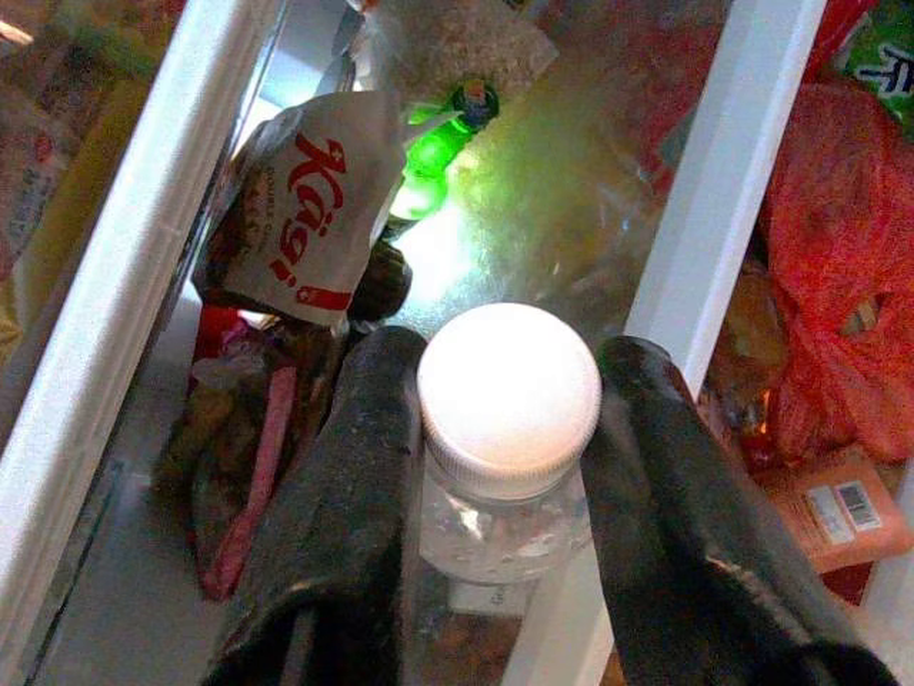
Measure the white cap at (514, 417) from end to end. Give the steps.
True span: about 2.9 cm
Opposite edges: (496, 305), (527, 495)
Span in pixels = sqrt((527 - 496)^2 + (495 - 305)^2) = 193 px
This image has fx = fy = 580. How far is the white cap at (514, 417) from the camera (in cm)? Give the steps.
Depth = focal length * true span / span in pixels = 580 * 2.9 / 193 = 8.7 cm
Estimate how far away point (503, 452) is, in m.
0.080
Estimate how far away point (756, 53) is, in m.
0.205
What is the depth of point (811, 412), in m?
0.307
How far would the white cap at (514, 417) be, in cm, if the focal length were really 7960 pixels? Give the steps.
Depth = focal length * true span / span in pixels = 7960 * 2.9 / 193 = 119.6 cm
